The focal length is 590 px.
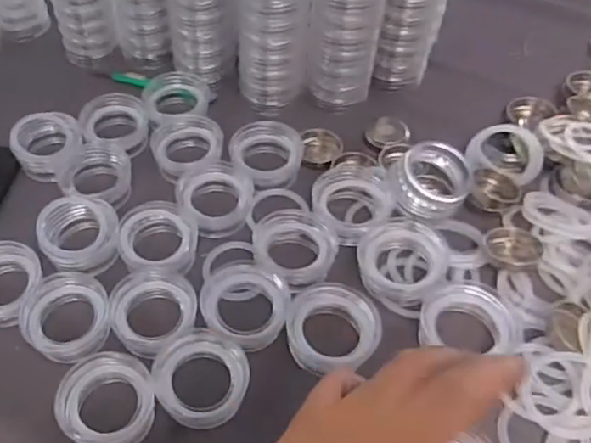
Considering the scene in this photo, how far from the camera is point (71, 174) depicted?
0.549 meters

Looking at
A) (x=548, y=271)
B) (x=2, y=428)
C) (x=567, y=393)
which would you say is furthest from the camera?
(x=548, y=271)

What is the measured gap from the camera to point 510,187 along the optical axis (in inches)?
22.21

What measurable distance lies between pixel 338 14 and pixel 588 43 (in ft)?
1.023

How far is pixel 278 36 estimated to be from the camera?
1.924ft

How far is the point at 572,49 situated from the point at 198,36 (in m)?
0.412

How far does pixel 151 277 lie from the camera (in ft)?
1.551

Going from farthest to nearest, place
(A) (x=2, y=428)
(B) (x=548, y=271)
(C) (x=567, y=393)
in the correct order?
1. (B) (x=548, y=271)
2. (C) (x=567, y=393)
3. (A) (x=2, y=428)

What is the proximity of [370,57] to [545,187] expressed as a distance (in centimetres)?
20.4

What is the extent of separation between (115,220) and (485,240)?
1.030ft

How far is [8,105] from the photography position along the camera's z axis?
76.0 cm

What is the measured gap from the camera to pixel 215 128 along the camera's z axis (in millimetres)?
570

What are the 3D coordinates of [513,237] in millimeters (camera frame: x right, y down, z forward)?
(180, 14, 530)

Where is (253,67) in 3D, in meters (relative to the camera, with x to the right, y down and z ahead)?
(-0.044, -0.156, 0.608)

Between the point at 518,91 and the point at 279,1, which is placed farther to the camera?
the point at 518,91

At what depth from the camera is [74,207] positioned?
19.93 inches

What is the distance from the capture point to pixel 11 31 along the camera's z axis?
707 millimetres

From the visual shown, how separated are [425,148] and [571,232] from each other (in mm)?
140

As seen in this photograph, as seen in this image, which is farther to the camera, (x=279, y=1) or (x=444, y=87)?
(x=444, y=87)

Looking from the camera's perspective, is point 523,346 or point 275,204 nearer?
point 523,346

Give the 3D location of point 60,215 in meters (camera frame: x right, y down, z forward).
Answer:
(-0.206, -0.005, 0.500)

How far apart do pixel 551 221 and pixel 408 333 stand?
16.6 centimetres

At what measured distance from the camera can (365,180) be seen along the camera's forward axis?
0.566 meters
